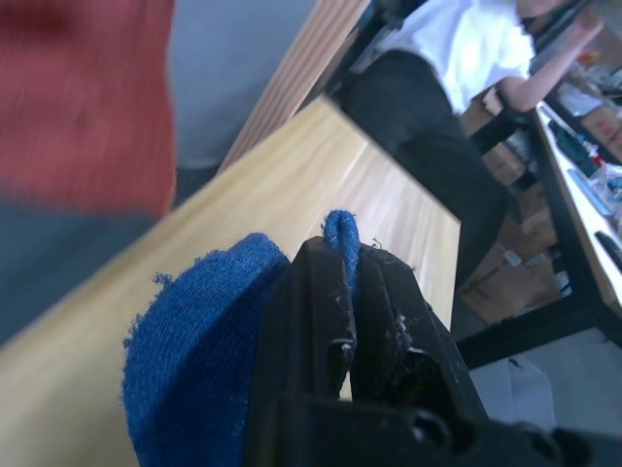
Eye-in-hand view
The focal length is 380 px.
How much extra depth does the spot at column 466, row 39 have over the blue fabric at column 194, row 360? Estimated 89.2 cm.
How much extra depth does the spot at column 503, row 116 have over the spot at column 421, row 301? Estimated 99.2 cm.
How much extra depth does the spot at column 490, row 58 have over the spot at column 339, row 435? Estimated 95.3 cm.
